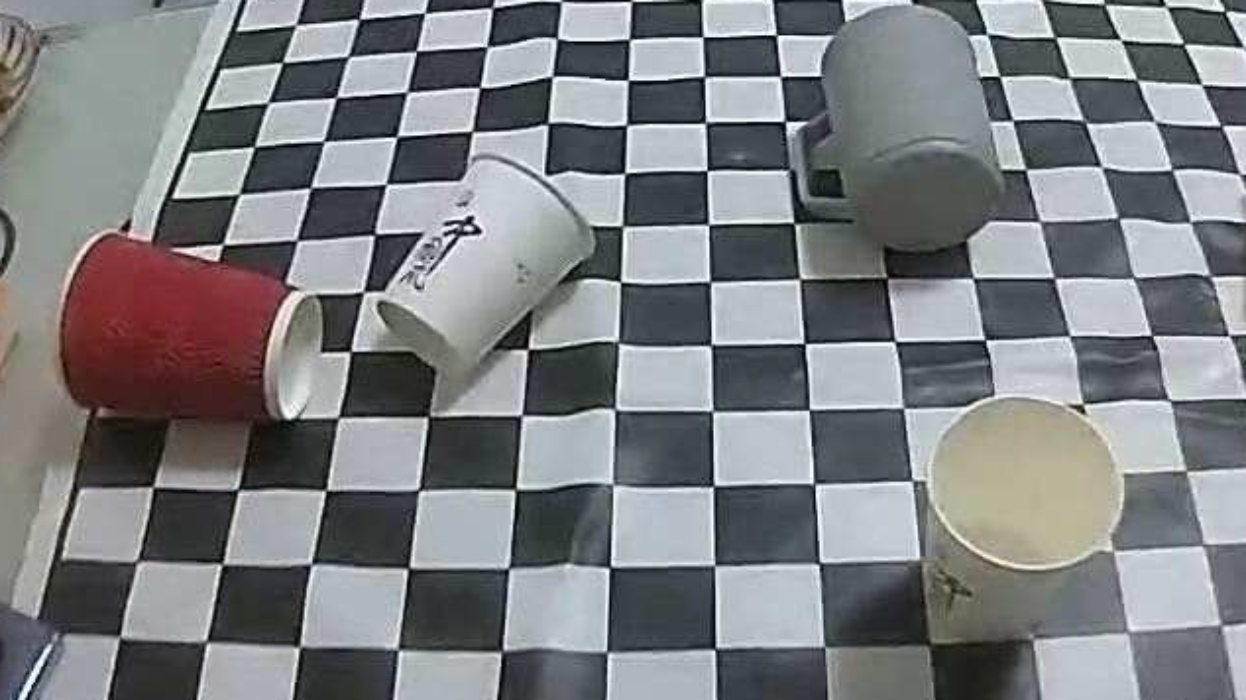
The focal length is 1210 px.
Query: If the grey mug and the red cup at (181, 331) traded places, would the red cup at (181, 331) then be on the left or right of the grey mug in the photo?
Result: right
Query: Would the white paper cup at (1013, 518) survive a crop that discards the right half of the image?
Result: no
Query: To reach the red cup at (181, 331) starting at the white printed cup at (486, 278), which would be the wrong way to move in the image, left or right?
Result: right
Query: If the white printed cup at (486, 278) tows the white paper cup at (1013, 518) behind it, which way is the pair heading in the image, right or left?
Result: left
